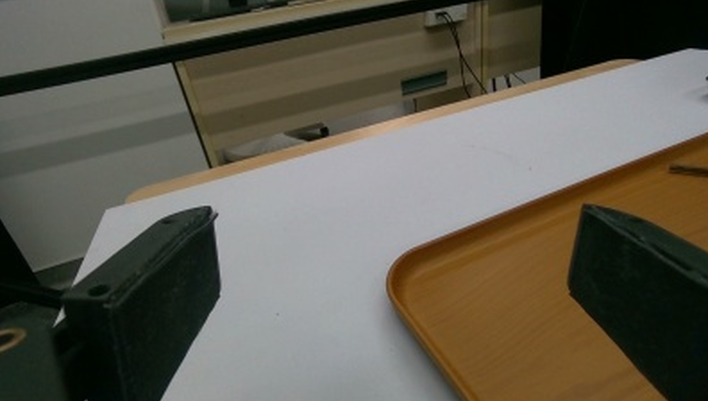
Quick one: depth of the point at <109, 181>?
1249 millimetres
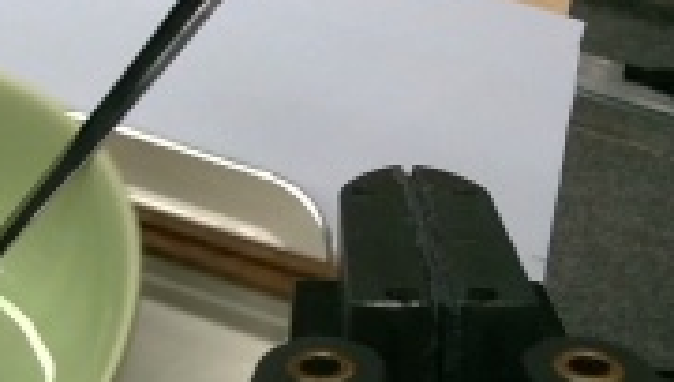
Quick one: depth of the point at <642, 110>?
1198 millimetres
